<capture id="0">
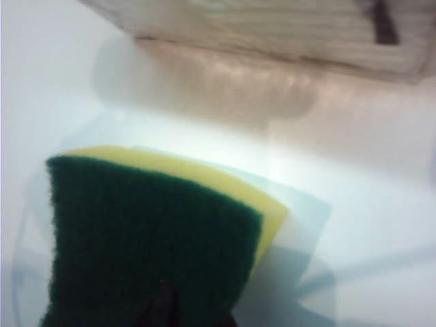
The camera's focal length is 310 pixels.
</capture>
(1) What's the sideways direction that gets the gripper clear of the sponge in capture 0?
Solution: right
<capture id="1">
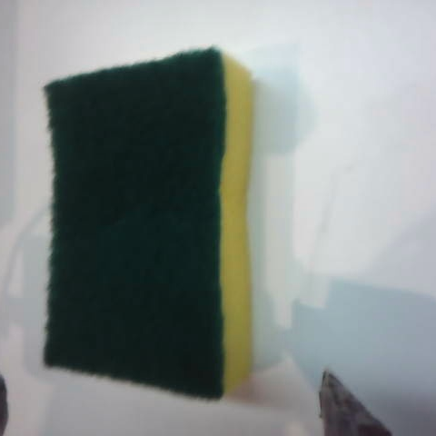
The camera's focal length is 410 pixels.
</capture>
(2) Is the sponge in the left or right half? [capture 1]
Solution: left
